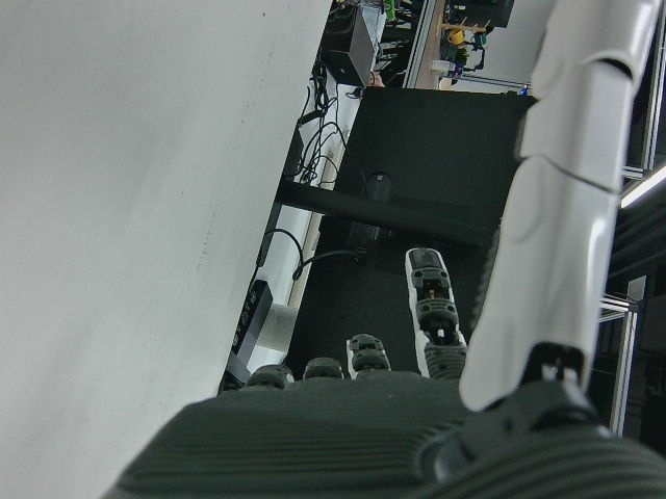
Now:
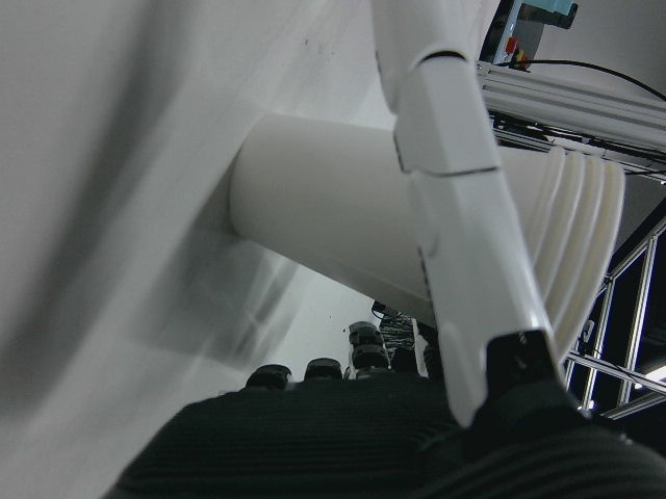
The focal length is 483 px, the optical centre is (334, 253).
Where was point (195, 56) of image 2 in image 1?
out of view
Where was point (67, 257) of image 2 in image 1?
out of view
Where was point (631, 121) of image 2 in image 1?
out of view
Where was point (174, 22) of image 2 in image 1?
out of view
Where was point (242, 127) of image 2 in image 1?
out of view
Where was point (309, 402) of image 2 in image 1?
on the gripper
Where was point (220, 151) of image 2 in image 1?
out of view
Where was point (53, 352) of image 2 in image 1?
out of view
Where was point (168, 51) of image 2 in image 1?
out of view
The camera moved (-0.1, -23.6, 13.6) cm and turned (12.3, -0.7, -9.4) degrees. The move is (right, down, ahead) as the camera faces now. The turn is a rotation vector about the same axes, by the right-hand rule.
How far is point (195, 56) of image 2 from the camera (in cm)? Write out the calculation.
Same point in image 1: out of view, so can't triangulate
Estimated depth ≈ 13.7 cm
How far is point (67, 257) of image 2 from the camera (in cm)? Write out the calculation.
Same point in image 1: out of view, so can't triangulate
Estimated depth ≈ 11.8 cm
